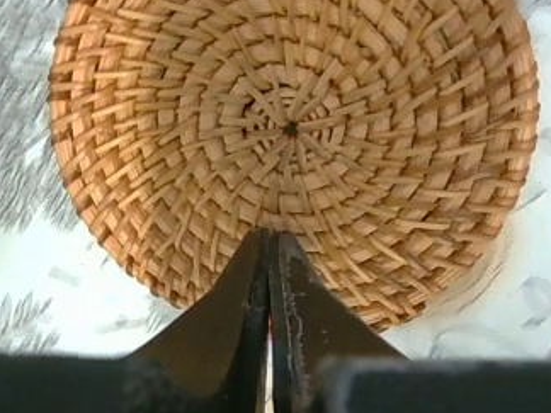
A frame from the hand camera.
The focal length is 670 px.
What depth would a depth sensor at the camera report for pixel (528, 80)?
13.4 cm
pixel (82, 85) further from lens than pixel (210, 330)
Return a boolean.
True
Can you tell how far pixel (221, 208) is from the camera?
15.3 cm
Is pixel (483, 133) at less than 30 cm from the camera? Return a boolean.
True
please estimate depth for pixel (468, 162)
14.1 cm
